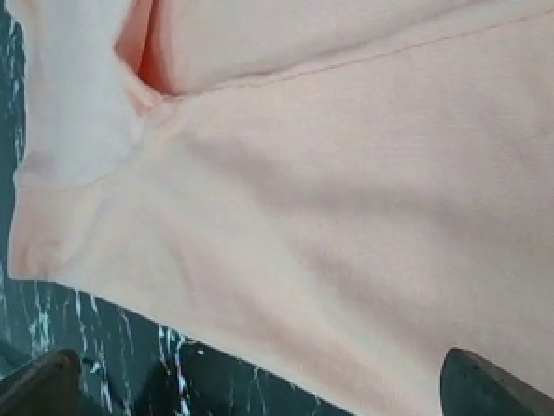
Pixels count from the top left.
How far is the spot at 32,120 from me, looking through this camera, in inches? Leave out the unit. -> 20.5
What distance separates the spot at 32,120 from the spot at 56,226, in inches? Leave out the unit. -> 3.1
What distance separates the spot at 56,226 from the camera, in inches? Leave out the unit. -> 19.8
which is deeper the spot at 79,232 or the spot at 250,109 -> spot at 79,232
